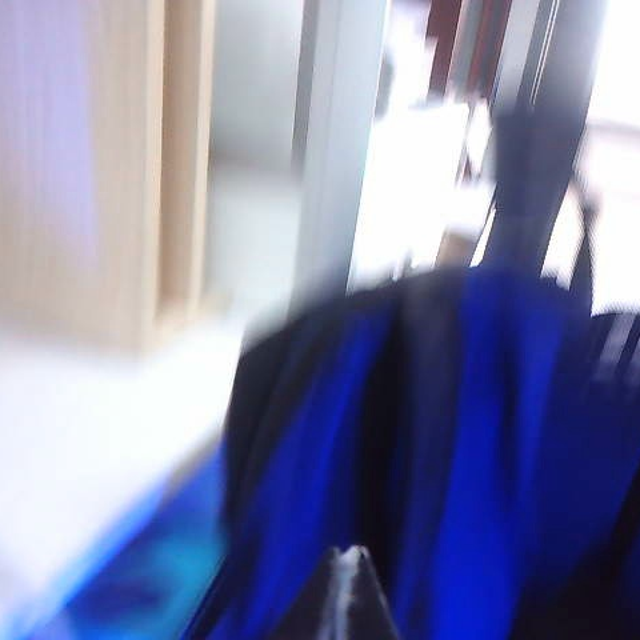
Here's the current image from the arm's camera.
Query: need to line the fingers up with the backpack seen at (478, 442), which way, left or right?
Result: My answer: right.
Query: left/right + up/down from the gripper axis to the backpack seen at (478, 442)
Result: Move the gripper 5.7 cm to the right and 20.8 cm down.
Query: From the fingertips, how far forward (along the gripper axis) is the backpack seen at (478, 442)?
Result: About 27.5 cm along the axis.
